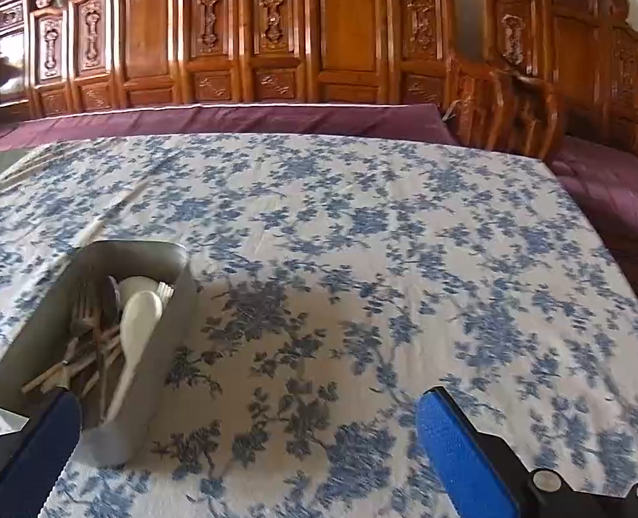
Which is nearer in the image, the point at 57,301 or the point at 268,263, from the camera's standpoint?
the point at 57,301

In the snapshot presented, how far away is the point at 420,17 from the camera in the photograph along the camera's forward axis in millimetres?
1163

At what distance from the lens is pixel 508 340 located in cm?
36.4

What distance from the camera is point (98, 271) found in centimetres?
38.2

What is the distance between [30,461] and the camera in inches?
2.77

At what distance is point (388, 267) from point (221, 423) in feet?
0.793

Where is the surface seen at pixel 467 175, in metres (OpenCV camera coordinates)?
(0.244, -0.134, 0.638)

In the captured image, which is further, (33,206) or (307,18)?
(307,18)

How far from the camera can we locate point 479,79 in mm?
874

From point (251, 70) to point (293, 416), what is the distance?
4.123 ft

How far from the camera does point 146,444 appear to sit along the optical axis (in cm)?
26.6

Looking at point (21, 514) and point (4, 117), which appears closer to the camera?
point (21, 514)

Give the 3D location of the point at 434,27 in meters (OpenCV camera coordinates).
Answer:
(0.404, -0.744, 1.171)

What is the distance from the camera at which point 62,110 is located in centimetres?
137.6

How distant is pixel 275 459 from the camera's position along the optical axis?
0.874 ft

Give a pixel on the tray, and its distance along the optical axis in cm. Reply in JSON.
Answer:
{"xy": [177, 322], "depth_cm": 33.7}

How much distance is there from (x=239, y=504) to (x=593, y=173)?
3.661 feet

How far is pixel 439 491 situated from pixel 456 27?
4.414ft
